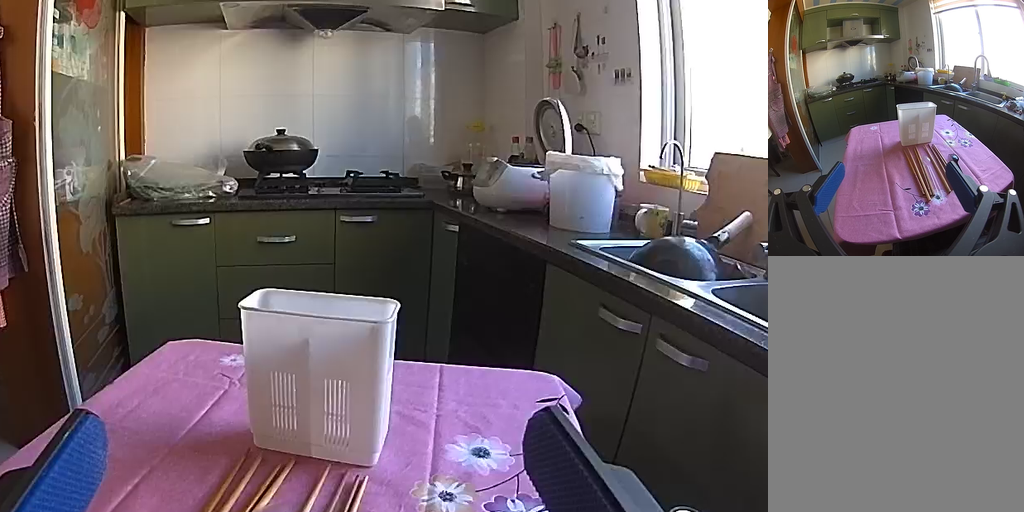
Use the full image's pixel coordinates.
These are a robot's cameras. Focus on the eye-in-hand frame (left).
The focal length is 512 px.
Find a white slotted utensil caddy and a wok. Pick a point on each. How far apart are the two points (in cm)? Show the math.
White slotted utensil caddy: at (316, 383), depth ≈ 47.0 cm
Wok: at (281, 154), depth ≈ 208.9 cm
Difference across the image ≈ 61.5 cm
Depth difference = 208.9 - 47.0 = 161.9 cm
Distance = sqrt(difference across the image^2 + depth difference^2) = sqrt(61.5^2 + 161.9^2) = 173.2 cm
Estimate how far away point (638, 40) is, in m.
1.343
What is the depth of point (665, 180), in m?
1.289
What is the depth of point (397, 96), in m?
2.448
